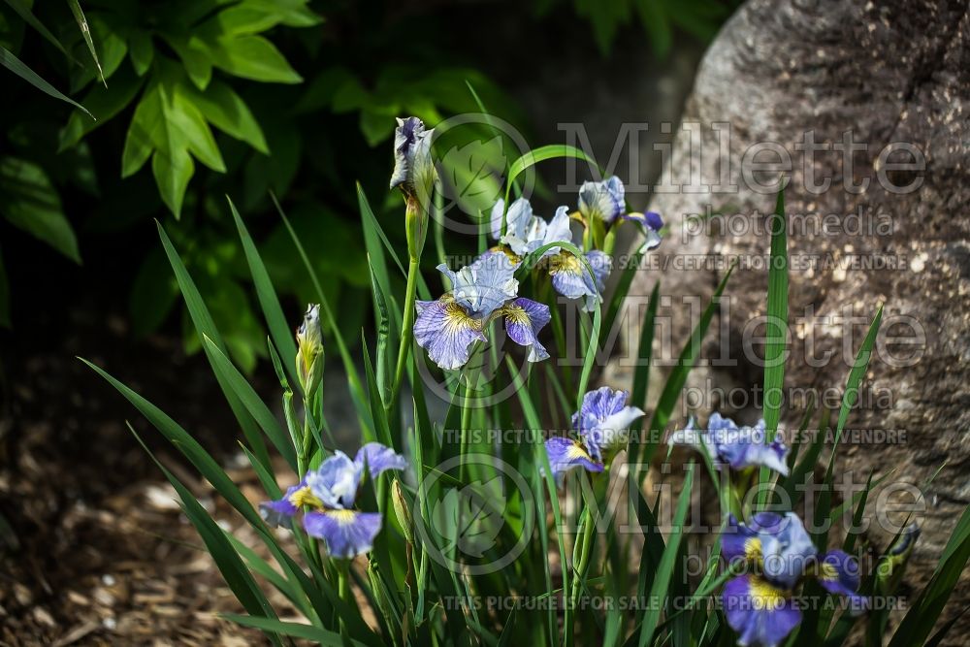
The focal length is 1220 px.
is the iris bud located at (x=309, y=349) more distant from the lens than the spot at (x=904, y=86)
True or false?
False.
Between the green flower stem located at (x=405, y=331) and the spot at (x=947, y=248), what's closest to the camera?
green flower stem located at (x=405, y=331)
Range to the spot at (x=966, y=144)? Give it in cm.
90.4
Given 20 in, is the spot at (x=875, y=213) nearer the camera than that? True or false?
False.
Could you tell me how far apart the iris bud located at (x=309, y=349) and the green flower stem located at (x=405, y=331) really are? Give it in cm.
5.7
